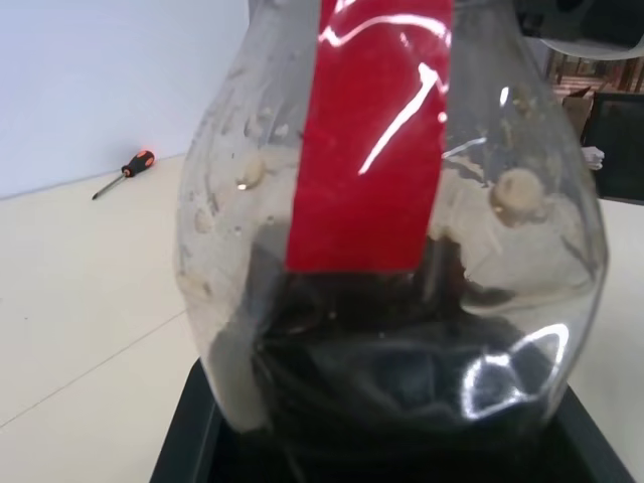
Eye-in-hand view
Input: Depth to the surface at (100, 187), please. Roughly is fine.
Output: Roughly 22 inches
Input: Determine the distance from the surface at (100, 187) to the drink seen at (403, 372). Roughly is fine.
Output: Roughly 24 inches
